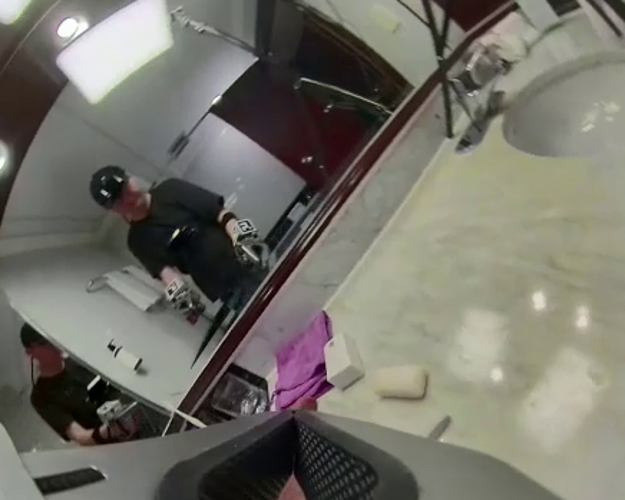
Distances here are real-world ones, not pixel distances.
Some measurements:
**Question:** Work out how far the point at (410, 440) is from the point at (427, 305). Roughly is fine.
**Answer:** approx. 21 cm

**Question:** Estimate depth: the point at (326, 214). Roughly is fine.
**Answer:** approx. 42 cm

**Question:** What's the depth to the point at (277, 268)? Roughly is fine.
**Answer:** approx. 41 cm

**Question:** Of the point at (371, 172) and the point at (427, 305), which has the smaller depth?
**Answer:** the point at (427, 305)

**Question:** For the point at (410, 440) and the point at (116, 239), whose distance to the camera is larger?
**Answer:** the point at (116, 239)

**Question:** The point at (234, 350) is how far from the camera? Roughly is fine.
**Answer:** approx. 39 cm

